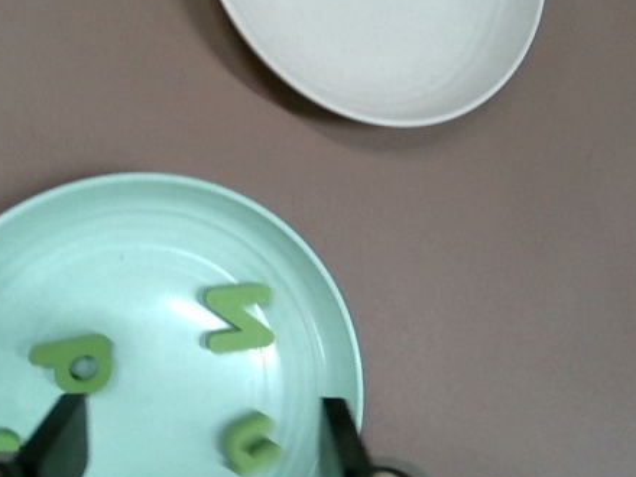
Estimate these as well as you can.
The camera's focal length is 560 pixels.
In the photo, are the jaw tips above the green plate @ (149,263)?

No.

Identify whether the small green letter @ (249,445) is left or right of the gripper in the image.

Right.

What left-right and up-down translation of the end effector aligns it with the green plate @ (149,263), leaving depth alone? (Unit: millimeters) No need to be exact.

Left: 29 mm, then up: 38 mm.

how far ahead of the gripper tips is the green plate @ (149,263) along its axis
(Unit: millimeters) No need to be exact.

87 mm.

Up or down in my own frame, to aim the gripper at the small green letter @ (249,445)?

Down.

